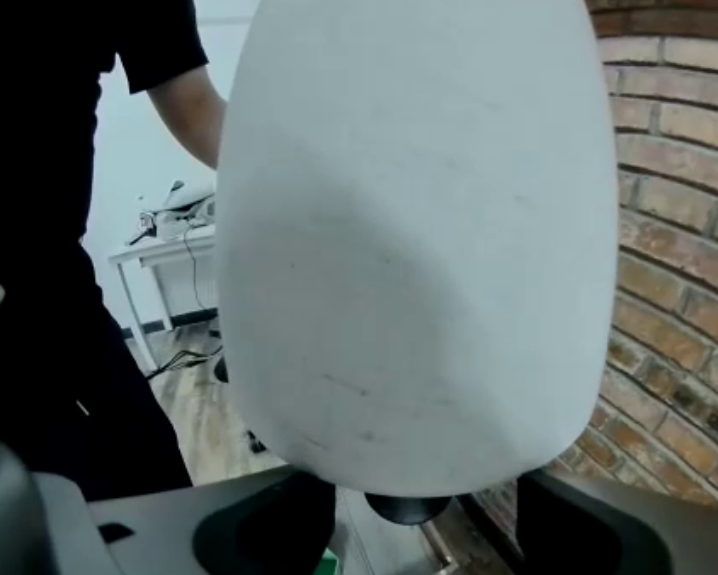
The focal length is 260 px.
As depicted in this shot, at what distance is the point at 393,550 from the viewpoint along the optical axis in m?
0.361

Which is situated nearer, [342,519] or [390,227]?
[390,227]

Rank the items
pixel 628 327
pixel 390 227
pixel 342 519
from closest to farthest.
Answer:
1. pixel 390 227
2. pixel 628 327
3. pixel 342 519

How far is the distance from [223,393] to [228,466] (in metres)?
0.479

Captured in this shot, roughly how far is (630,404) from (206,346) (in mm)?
2136

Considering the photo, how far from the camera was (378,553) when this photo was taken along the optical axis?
359 millimetres

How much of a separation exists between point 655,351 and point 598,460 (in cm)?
23.9

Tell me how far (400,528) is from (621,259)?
2.206 ft

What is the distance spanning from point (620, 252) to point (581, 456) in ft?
1.272

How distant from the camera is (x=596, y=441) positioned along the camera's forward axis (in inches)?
10.79

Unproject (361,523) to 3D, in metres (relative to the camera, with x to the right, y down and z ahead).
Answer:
(-0.025, 0.504, 0.427)

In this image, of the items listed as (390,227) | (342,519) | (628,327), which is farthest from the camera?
(342,519)

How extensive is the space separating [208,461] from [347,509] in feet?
2.605

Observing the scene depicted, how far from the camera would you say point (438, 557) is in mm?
330

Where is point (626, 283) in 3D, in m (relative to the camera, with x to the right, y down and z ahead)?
(0.383, -0.027, 0.253)

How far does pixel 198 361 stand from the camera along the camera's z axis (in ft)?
5.190

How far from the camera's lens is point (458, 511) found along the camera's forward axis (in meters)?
0.652

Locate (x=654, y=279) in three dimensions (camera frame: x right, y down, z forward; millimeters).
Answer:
(395, -35, 214)

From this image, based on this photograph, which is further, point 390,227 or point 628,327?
point 628,327

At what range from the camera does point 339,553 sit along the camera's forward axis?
367mm

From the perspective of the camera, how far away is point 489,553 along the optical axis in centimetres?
48.1

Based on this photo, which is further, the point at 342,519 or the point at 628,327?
the point at 342,519

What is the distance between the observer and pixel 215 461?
0.915 metres
